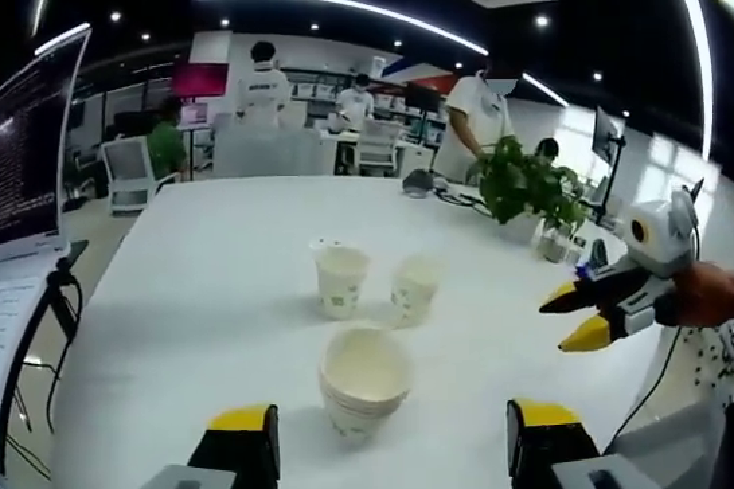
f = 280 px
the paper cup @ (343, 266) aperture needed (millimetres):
60
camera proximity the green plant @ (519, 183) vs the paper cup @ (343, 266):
paper cup
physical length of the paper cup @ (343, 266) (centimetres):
10
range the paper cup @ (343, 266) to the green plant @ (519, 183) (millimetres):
581
